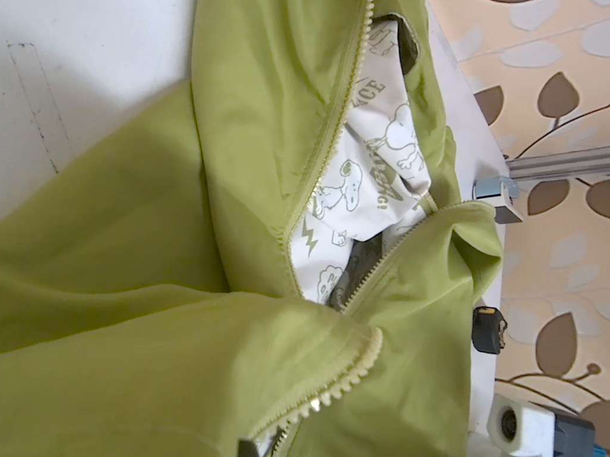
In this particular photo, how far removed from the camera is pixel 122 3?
20.8 centimetres

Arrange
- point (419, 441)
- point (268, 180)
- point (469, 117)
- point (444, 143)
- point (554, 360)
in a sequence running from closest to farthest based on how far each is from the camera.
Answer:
point (268, 180) → point (419, 441) → point (444, 143) → point (469, 117) → point (554, 360)

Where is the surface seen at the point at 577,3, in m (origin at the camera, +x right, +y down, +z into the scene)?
(0.344, -0.273, 0.603)

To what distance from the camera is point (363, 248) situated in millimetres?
361

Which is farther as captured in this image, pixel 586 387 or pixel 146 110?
pixel 586 387

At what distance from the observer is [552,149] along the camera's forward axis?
88.1 centimetres

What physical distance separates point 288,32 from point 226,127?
74 mm

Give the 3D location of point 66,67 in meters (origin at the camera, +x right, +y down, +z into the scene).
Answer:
(-0.120, -0.076, 0.181)

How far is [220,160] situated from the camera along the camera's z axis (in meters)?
0.23

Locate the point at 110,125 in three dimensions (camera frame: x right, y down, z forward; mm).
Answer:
(-105, -52, 198)

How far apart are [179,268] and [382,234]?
0.20 meters

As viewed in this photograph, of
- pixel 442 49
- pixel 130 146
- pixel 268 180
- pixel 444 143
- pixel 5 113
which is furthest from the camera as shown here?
pixel 442 49

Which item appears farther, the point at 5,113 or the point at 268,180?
the point at 268,180

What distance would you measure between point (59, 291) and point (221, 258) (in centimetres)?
9.7

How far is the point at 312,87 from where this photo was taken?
0.26m

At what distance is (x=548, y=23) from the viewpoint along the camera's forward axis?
24.93 inches

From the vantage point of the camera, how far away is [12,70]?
0.16 m

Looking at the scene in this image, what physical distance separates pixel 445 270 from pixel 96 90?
255mm

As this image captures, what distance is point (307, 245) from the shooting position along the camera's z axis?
0.30m

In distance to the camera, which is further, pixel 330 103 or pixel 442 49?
pixel 442 49

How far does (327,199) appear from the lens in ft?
0.99

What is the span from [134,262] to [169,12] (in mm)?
146

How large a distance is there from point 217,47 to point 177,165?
0.07 metres
